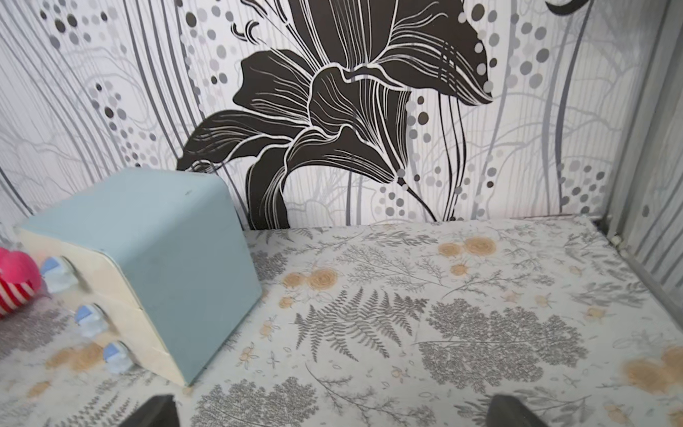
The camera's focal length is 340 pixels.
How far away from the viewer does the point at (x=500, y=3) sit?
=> 41.3 cm.
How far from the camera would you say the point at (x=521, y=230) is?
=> 48.4 cm.
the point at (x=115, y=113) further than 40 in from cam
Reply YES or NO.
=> NO.
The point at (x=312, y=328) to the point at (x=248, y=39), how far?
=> 36.0 cm.
